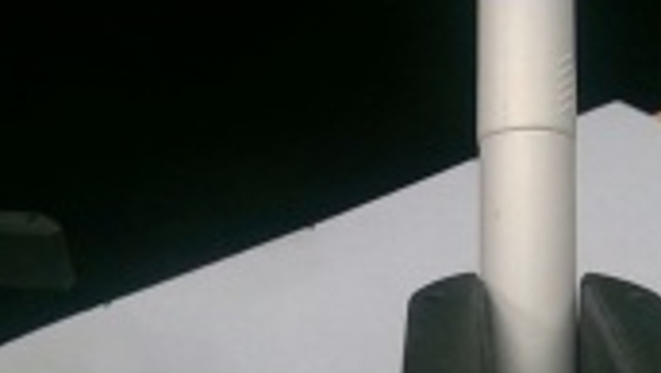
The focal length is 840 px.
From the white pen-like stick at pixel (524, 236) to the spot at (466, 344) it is 0.018 m.
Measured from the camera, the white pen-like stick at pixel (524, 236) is 0.090 m away.
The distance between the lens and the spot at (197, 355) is 0.434 m.
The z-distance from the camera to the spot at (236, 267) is 0.503 m.
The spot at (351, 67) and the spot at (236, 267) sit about 0.541 m from each other.
